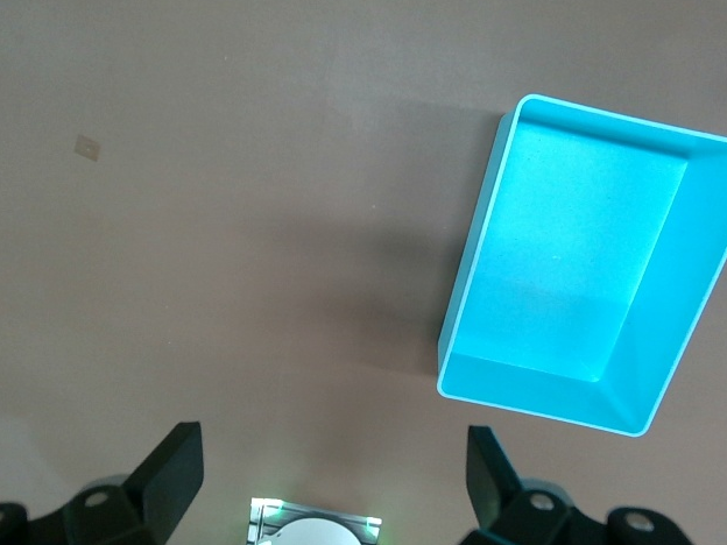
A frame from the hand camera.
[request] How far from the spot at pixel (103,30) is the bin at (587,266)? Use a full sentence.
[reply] The vector from the bin at (587,266) to the spot at pixel (103,30) has a length of 0.629m.
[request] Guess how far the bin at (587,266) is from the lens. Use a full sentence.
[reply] From the viewpoint of this photo, the bin at (587,266) is 0.546m away.
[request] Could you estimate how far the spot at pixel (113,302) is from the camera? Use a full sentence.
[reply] From the look of it, the spot at pixel (113,302) is 0.601m from the camera.
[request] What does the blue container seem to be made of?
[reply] It seems to be made of plastic.
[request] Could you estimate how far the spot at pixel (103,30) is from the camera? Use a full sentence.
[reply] Looking through the camera, the spot at pixel (103,30) is about 0.508m away.
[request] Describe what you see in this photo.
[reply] An empty, bright blue container sits on a plain brownish-grey surface at the right. Two black gripper fingers reach in from the bottom corners, and a white rounded object with a silvery, greenish-lit part is partly visible between them. Soft shadows fall on the surface to the left of the container, and a small tan square mark is at the upper left.
